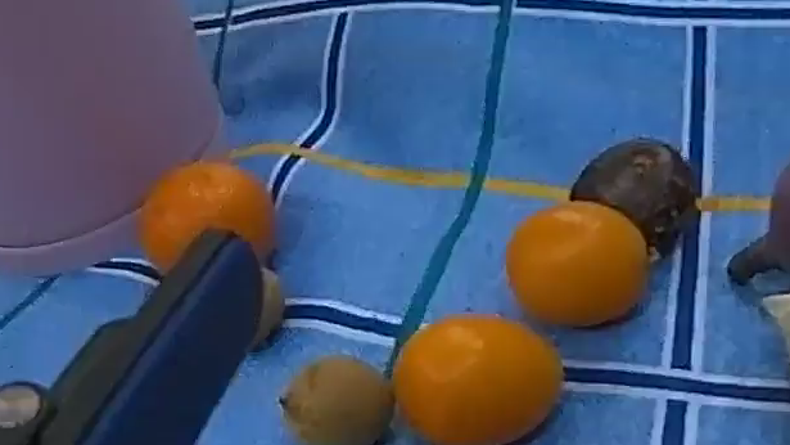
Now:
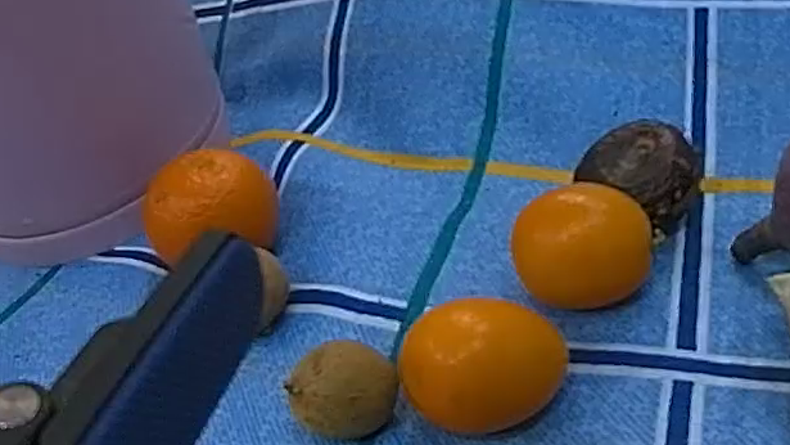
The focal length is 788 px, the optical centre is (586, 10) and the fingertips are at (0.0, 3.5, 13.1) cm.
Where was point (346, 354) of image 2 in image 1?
[341, 369]
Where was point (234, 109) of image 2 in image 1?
[232, 122]
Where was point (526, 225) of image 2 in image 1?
[521, 243]
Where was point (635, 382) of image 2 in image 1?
[629, 401]
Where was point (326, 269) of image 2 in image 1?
[323, 284]
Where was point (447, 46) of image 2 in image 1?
[446, 62]
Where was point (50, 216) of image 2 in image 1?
[47, 226]
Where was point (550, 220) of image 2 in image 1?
[546, 238]
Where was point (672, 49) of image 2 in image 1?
[670, 67]
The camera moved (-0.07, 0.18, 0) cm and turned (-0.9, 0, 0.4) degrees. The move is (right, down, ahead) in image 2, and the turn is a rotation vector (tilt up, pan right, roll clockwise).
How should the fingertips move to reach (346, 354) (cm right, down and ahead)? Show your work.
Match in image 1: (341, 369)
Lens distortion: too large to triangulate
Depth ~ 18.0 cm
Right of the camera ~ -6.1 cm
Down from the camera ~ 8.7 cm
From the fingertips = (right, down, depth) - fingertips = (-6.1, 8.7, 18.0) - (0.0, 3.5, 13.1) = (-6.1, 5.2, 4.9) cm
Would the fingertips close on that exact spot? no
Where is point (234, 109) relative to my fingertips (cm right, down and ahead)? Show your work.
Match in image 1: (232, 122)
Lens distortion: too large to triangulate
Depth ~ 33.5 cm
Right of the camera ~ -16.2 cm
Down from the camera ~ 4.6 cm
From the fingertips = (right, down, depth) - fingertips = (-16.2, 4.6, 33.5) - (0.0, 3.5, 13.1) = (-16.2, 1.1, 20.4) cm
Would the fingertips close on that exact spot? no
